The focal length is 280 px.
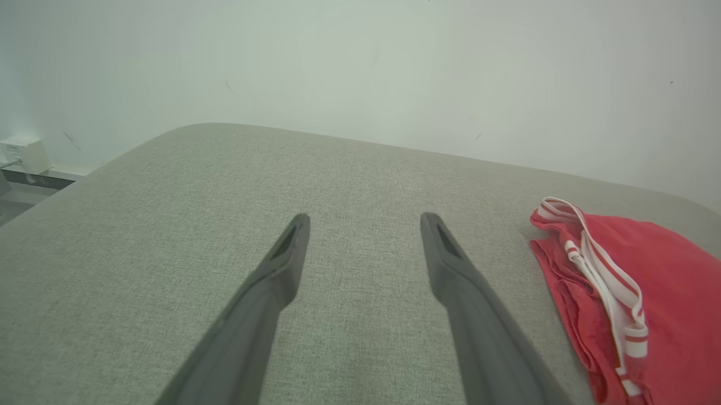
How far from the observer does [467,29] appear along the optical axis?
21.60 inches

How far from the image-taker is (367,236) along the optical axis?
256 millimetres

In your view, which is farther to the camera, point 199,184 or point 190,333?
point 199,184

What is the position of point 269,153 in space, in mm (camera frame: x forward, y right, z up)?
(384, -125, 68)

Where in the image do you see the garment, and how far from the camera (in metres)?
(651, 298), 0.206 metres

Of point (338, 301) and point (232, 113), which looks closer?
point (338, 301)

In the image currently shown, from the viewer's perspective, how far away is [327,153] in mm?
402

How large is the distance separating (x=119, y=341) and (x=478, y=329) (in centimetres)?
21.5

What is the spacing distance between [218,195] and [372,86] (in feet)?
1.452

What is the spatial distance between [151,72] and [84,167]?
15.16 inches

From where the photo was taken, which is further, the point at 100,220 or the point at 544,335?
the point at 100,220

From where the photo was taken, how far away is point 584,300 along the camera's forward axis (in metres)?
0.205

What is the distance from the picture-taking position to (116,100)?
0.653 meters

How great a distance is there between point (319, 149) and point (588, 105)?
62.0 cm

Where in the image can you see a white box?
(23,154)

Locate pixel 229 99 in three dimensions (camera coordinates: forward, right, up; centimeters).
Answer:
(64.0, -30.1, 23.7)

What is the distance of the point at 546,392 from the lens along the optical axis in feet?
0.161

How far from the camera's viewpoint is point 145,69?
2.023 ft

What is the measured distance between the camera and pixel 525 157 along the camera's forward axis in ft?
2.206
